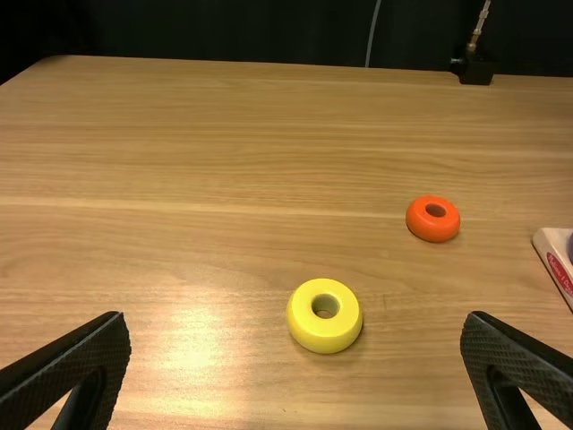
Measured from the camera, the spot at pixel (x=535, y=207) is 327 millimeters away.
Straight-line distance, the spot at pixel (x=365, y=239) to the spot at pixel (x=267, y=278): 89 millimeters.
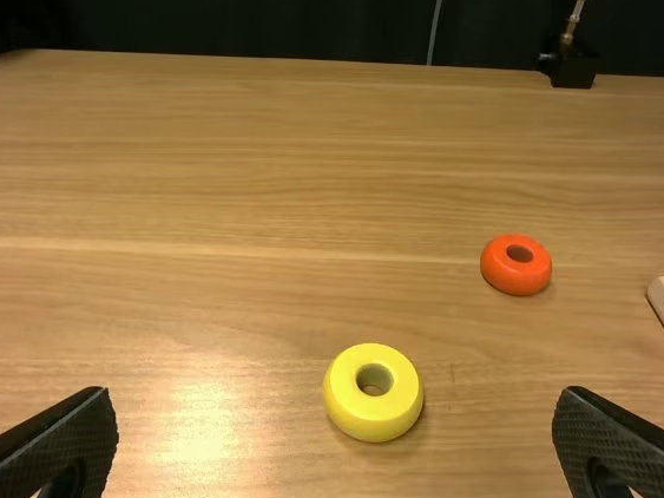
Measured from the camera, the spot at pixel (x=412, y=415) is 211 millimeters away.
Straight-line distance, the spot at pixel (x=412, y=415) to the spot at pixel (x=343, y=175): 225 millimeters.
